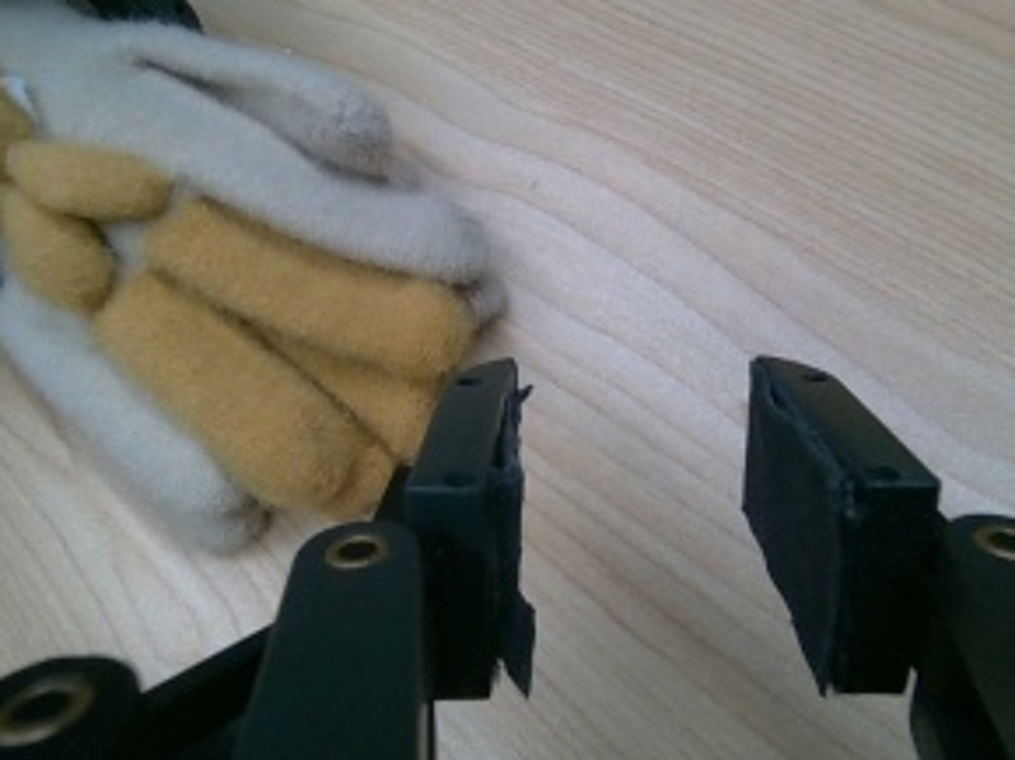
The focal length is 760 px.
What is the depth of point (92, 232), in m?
0.15
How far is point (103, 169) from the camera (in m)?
0.15
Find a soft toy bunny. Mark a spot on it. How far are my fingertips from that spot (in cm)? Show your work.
Where the fingertips would meet: at (629, 411), depth ≈ 11.2 cm
Soft toy bunny: at (243, 302), depth ≈ 15.0 cm
Ahead = object depth - fingertip depth = 15.0 - 11.2 = 3.8 cm
Right of the fingertips ≈ -7.3 cm
Down from the fingertips ≈ -1.9 cm
Distance = √(ahead² + right² + down²) = √(3.8² + (-7.3)² + (-1.9)²) = 8.4 cm
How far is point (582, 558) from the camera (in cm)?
14.5
